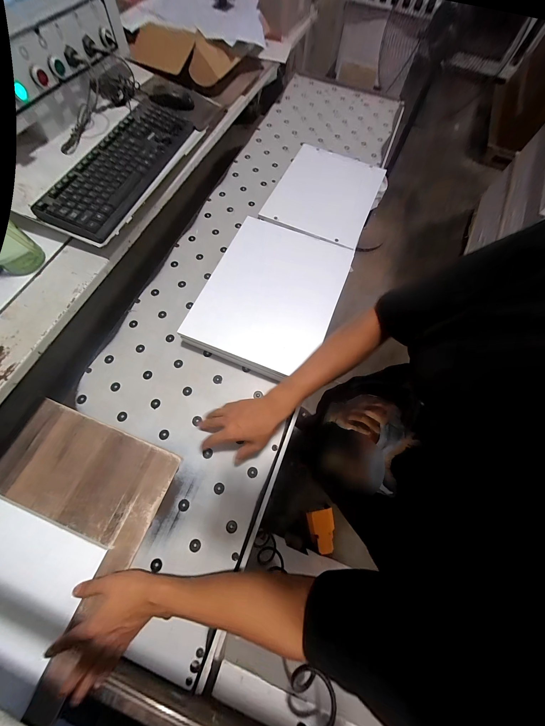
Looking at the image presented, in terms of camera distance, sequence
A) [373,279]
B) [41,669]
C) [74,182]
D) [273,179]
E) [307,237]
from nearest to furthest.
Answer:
1. [41,669]
2. [74,182]
3. [307,237]
4. [273,179]
5. [373,279]

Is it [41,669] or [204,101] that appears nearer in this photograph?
[41,669]

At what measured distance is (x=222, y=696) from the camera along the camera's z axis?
401 millimetres

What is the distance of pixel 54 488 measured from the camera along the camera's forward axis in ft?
1.472

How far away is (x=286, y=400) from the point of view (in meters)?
0.409

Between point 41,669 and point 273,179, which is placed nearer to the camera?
point 41,669

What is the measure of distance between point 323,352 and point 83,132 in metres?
0.741

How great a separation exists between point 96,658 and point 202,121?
3.650ft

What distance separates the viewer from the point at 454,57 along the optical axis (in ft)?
3.695

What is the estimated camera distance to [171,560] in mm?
430

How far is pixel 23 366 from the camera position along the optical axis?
16.54 inches

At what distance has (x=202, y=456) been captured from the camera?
491 millimetres

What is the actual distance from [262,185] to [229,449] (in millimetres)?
812

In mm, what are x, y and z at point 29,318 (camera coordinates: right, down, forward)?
(-452, -82, 447)

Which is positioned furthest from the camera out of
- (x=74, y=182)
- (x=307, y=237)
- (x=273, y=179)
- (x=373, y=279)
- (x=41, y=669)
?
(x=373, y=279)

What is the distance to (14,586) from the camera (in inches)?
15.56

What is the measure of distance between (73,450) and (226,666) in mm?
475

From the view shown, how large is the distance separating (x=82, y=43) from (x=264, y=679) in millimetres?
1283

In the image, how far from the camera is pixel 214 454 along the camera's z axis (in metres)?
0.495

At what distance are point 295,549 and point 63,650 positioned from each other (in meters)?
0.982

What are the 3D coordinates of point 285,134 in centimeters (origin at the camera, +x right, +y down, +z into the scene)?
(4.7, -80.2, 84.3)

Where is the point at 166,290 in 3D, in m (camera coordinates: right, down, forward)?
(-0.275, -0.188, 0.623)
